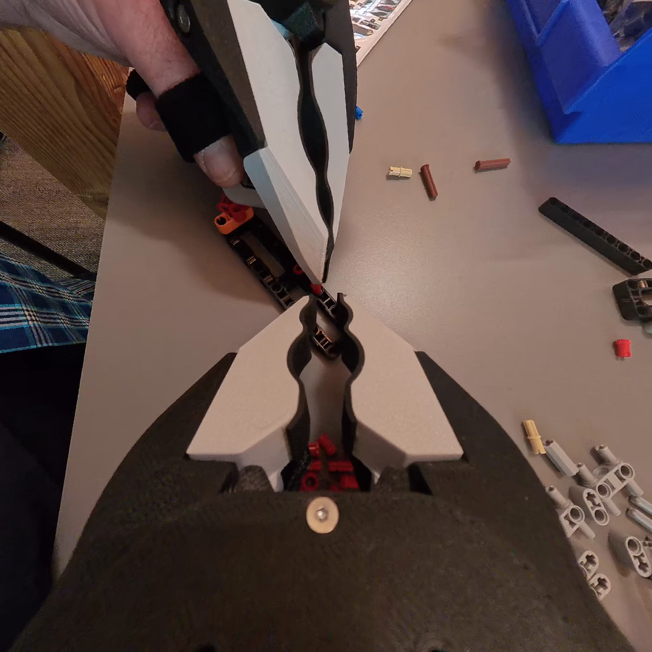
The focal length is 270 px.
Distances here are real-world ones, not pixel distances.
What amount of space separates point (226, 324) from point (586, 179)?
0.260 metres

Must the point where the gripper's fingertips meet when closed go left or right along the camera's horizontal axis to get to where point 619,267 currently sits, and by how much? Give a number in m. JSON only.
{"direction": "right", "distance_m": 0.184}

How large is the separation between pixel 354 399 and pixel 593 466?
0.152 meters

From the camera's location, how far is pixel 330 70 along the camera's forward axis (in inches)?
4.76

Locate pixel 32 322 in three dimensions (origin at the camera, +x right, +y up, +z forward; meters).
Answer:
(-0.150, 0.002, 0.140)

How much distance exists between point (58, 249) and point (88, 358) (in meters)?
1.206

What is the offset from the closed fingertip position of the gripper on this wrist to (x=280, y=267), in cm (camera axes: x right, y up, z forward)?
(-2.8, 2.1, 1.3)

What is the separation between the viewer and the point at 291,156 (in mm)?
108

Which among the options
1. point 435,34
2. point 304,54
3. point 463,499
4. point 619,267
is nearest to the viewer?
point 463,499

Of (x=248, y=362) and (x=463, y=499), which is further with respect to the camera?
(x=248, y=362)

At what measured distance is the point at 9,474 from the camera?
0.115m

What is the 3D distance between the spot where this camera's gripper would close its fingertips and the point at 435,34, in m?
0.253

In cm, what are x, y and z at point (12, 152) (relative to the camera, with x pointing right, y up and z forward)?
(-123.5, 68.2, 107.6)

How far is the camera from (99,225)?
99.7cm

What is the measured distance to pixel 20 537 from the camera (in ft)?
0.373

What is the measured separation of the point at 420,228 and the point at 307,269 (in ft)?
0.284

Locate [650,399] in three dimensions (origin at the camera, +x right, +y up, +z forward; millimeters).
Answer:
(178, -41, 150)

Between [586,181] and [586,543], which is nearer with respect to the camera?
[586,543]

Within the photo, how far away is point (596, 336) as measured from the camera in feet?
0.522

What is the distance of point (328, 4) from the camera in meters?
0.111

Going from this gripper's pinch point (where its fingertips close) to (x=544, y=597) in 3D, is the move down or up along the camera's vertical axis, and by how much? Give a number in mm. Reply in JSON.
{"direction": "down", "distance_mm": 55}

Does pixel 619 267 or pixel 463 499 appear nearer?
pixel 463 499

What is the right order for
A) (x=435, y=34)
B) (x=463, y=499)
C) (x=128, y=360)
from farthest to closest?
1. (x=435, y=34)
2. (x=128, y=360)
3. (x=463, y=499)

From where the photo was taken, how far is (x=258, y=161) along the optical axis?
0.103m

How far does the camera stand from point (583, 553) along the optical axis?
126 mm

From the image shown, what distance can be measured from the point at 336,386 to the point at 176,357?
88mm

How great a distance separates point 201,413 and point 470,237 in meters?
0.181
